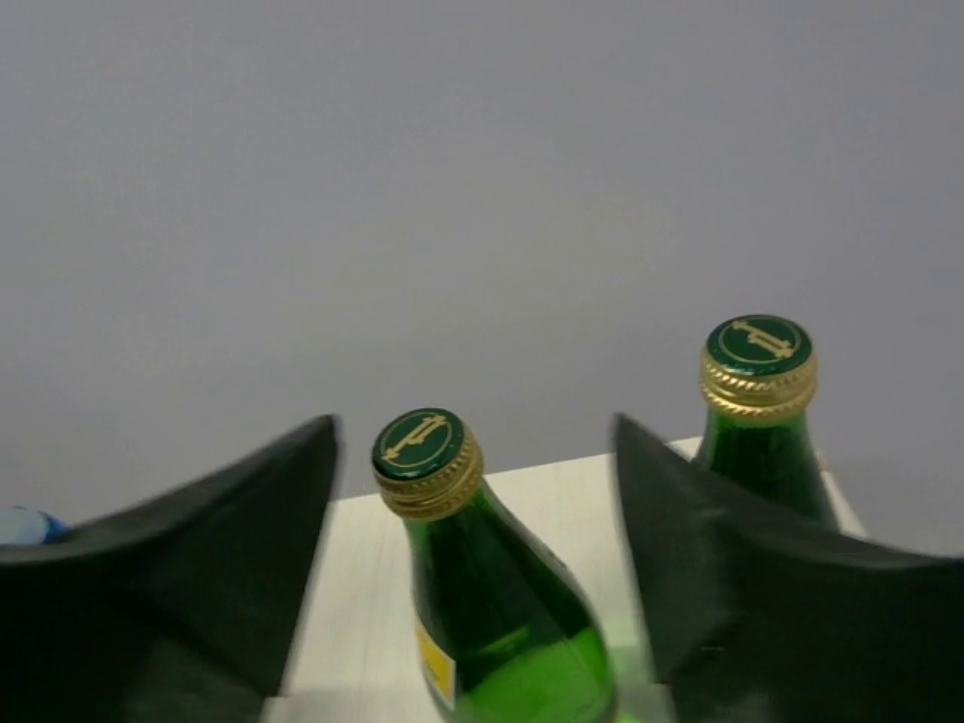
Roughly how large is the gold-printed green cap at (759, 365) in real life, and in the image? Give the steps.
Physical size ~ 2.8 cm
Edges: (759, 315), (759, 424)
Apparent size = 424 - 315 = 109 px
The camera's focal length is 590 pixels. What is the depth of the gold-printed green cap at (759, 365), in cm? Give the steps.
Distance = focal length * physical size / apparent size = 590 * 2.8 / 109 = 15.2 cm
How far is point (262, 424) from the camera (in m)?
0.504
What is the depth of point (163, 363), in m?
0.467
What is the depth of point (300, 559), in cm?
12.4
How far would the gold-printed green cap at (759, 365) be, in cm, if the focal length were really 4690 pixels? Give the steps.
Distance = focal length * physical size / apparent size = 4690 * 2.8 / 109 = 120.5 cm
